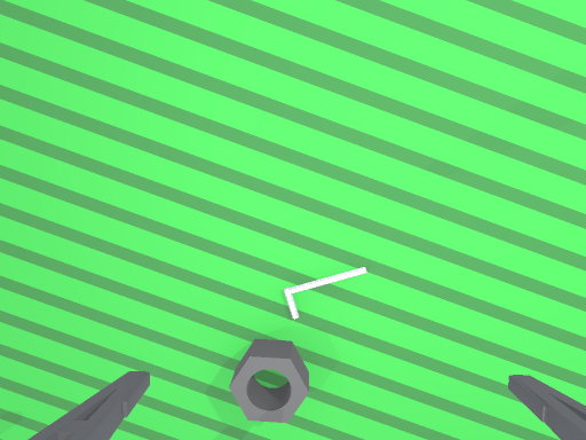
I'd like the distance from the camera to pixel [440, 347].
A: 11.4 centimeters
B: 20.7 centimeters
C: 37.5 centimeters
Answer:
B
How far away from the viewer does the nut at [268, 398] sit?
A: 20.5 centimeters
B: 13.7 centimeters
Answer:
A
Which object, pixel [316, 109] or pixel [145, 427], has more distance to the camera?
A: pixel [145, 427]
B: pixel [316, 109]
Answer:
A
